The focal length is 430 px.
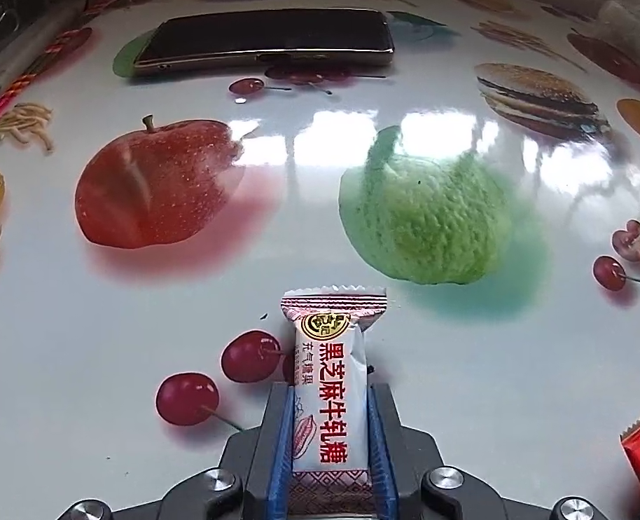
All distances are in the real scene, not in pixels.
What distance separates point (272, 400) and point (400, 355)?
48 millimetres

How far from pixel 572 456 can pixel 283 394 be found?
0.319 feet

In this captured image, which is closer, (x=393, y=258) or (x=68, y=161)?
(x=393, y=258)

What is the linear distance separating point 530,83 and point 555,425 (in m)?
0.217

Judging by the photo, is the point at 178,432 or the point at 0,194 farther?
the point at 0,194

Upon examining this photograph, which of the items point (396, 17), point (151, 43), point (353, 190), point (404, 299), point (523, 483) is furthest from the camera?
point (396, 17)

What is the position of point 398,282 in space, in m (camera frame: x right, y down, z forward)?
(0.028, 0.008, 0.151)

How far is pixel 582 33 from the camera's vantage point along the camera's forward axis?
31.6 centimetres

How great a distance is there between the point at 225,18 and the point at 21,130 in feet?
0.511

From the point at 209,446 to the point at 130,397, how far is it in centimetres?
3.2

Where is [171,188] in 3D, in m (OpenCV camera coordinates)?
(-0.064, -0.031, 0.177)

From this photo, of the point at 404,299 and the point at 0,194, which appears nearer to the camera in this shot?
the point at 404,299

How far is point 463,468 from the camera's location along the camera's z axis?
0.113m

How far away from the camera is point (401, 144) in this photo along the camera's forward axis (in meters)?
0.195

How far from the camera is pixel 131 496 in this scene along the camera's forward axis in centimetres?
10.7

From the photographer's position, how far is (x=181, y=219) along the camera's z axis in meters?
0.167

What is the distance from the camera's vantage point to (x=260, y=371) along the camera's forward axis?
0.432ft

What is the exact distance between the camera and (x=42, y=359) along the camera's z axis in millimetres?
130

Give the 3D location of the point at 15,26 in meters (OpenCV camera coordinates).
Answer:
(-0.324, -0.256, 0.324)

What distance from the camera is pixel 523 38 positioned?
28.6 centimetres

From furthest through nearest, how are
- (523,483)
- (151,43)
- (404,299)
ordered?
(151,43)
(404,299)
(523,483)

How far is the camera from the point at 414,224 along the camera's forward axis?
167 mm

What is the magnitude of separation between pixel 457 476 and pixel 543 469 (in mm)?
61
